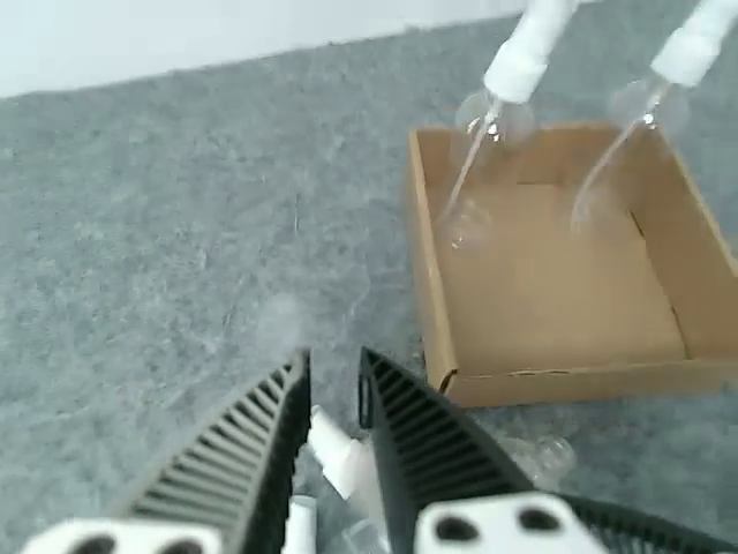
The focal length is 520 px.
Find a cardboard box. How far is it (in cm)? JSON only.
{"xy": [432, 276], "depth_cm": 25.4}
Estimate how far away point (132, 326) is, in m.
0.296
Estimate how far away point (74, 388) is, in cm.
27.7
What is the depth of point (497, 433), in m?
0.267
